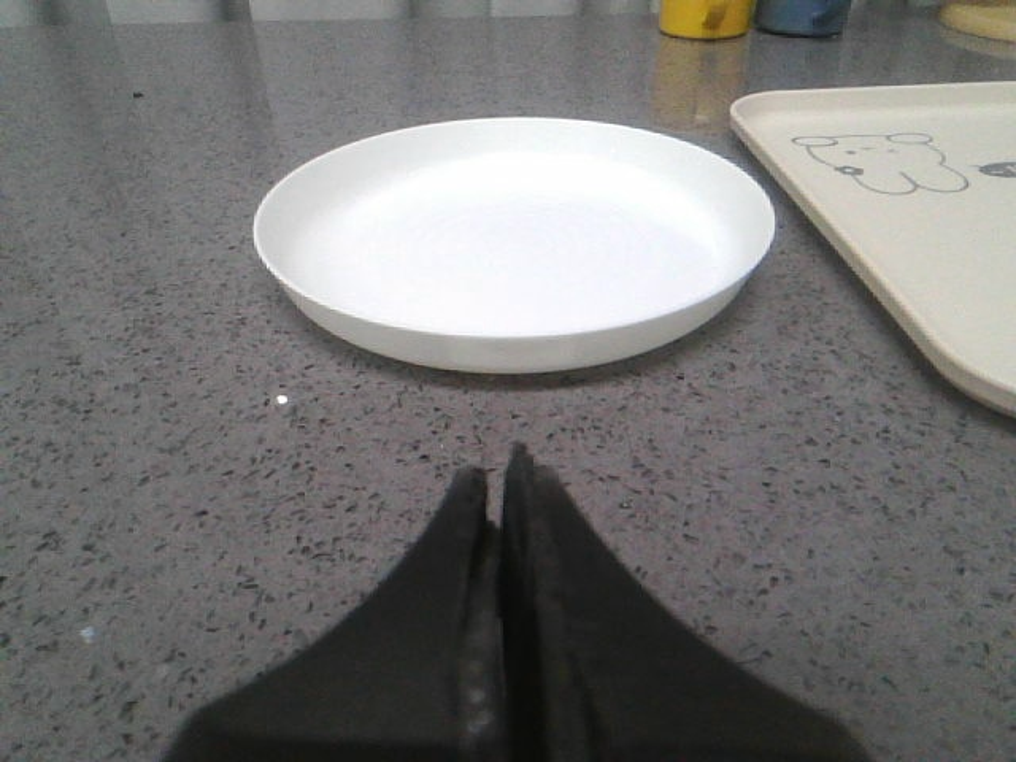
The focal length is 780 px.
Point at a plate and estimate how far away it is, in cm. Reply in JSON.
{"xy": [513, 245], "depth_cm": 30.3}
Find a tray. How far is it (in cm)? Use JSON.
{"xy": [900, 173], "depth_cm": 35.0}
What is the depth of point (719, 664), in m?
0.069
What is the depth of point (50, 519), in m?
0.186
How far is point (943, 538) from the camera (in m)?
0.176
